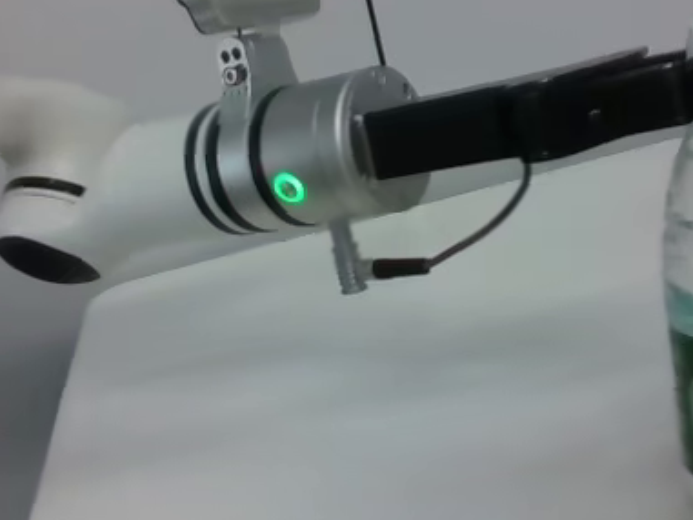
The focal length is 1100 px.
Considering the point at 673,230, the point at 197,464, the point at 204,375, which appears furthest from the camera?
the point at 204,375

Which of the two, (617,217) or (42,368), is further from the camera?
(42,368)

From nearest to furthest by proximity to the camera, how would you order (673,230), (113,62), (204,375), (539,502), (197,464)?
(673,230) → (539,502) → (197,464) → (204,375) → (113,62)

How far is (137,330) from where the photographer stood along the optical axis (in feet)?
2.26

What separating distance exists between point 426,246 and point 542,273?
3.79 inches

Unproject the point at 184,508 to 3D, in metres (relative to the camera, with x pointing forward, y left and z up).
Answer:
(0.505, 0.073, -0.112)

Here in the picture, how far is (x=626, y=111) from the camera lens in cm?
35.6

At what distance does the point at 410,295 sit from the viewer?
2.128ft

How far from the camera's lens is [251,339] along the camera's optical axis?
0.64 m

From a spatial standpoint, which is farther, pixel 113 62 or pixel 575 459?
pixel 113 62

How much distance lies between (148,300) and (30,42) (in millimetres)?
180

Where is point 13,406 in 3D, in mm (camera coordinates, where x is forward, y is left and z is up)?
(810, 240, -106)

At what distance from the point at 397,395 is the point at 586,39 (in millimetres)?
338

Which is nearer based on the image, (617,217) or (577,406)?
(577,406)

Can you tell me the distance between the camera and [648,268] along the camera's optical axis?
0.61 metres

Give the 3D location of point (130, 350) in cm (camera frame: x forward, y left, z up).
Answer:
(66.6, 12.9, -5.4)

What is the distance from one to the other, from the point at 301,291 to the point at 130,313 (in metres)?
0.12

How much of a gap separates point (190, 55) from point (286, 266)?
0.15 m

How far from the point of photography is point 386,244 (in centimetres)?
72.3

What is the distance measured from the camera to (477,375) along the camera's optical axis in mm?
549

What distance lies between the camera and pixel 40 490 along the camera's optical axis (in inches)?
21.63

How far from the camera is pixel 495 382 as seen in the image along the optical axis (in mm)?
540

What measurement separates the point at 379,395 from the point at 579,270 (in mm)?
152
